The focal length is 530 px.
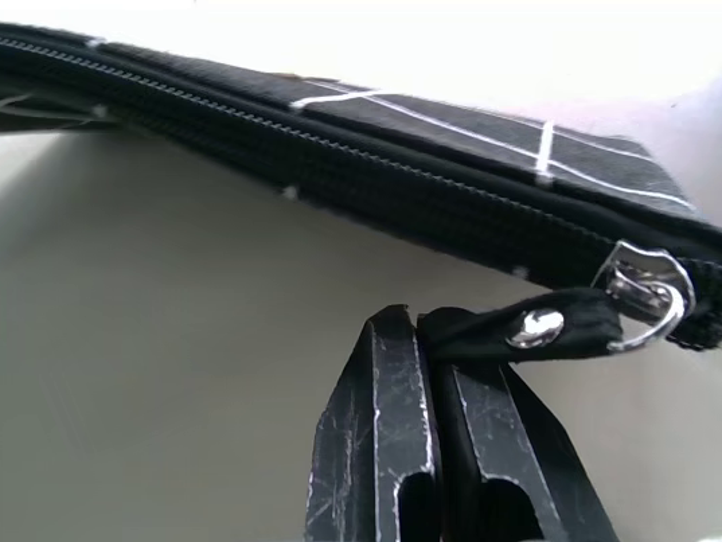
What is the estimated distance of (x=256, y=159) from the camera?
0.090 m

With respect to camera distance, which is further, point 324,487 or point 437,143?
point 437,143

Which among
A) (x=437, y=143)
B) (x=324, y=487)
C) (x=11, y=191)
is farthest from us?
(x=11, y=191)

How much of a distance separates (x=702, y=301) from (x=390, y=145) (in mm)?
49

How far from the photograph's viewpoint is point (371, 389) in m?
0.067

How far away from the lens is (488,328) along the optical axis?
7.3cm

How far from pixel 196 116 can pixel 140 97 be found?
0.015 meters

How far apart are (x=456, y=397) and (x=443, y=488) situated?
0.011 m

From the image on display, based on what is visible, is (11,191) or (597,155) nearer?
(597,155)

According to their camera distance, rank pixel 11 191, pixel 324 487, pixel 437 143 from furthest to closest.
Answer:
pixel 11 191
pixel 437 143
pixel 324 487

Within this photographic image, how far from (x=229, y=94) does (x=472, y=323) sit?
57 mm

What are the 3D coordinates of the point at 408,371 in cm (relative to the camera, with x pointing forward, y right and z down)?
(6.9, 0.6, 1.3)

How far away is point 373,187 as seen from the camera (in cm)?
8.2

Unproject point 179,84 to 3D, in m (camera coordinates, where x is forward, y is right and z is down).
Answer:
(0.096, -0.033, -0.034)

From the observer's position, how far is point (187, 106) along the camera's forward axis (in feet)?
0.311

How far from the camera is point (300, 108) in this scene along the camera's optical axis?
88 mm

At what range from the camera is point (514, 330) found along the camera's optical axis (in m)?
0.071

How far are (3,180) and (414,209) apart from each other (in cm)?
16.8

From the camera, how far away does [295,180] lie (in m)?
0.088

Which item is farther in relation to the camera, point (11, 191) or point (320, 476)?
point (11, 191)

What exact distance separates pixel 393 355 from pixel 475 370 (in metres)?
0.011

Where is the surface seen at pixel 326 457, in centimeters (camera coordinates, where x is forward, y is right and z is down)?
(6.3, -0.4, 2.2)

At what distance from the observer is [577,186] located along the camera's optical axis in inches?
2.96
